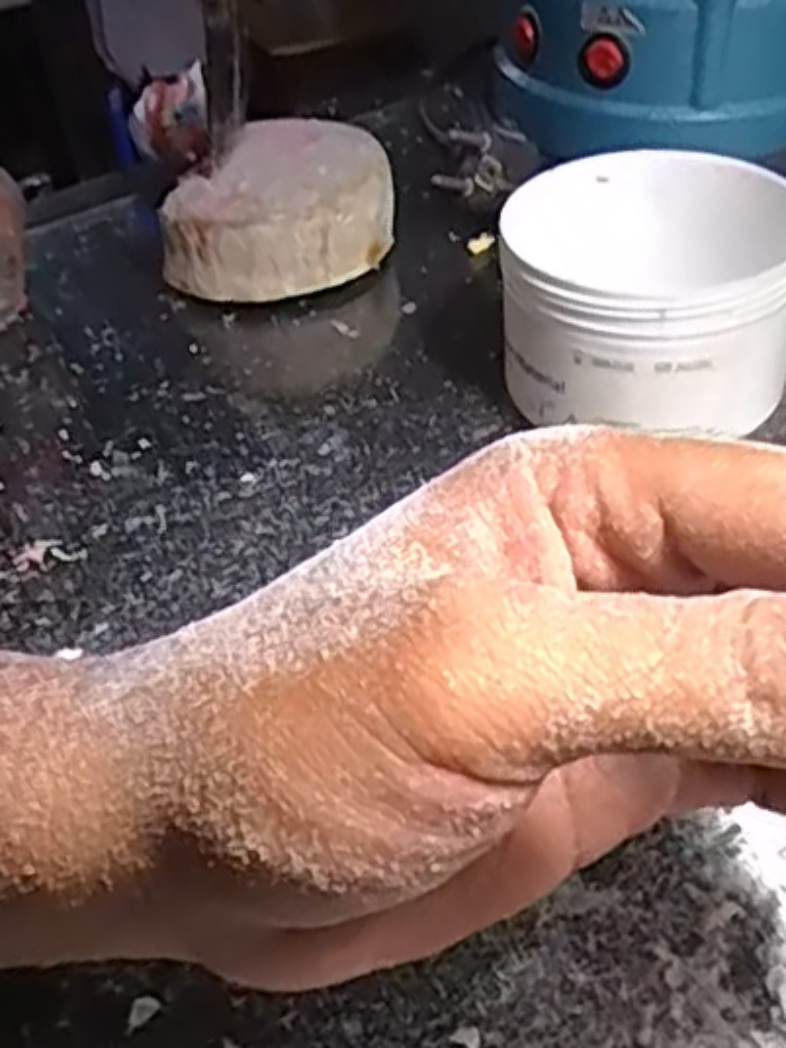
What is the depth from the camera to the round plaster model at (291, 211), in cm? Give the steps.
Opposite edges: (158, 211), (394, 211)
Actual size across the view ≈ 9.4 cm
Size in pixels = 394 - 158 = 236 px
Focal length ≈ 1090 px
Distance = focal length · actual size / size in pixels = 1090 · 9.4 / 236 = 43.4 cm
